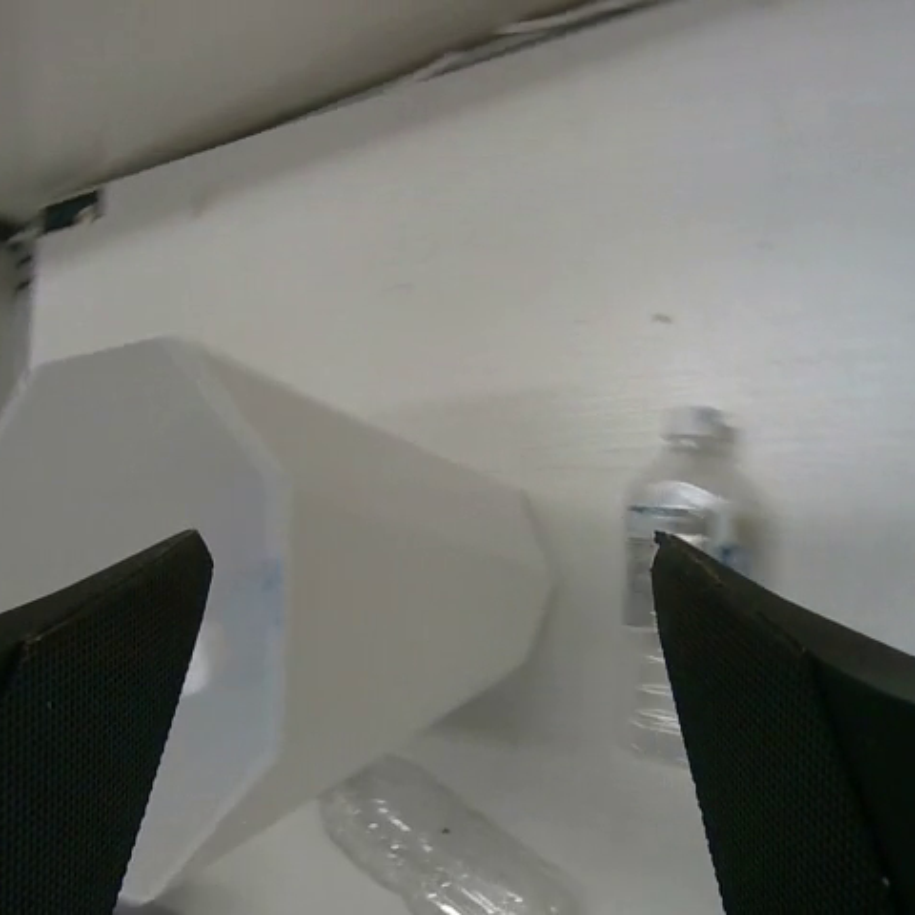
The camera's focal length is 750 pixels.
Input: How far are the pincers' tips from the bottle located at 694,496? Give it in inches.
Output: 11.7
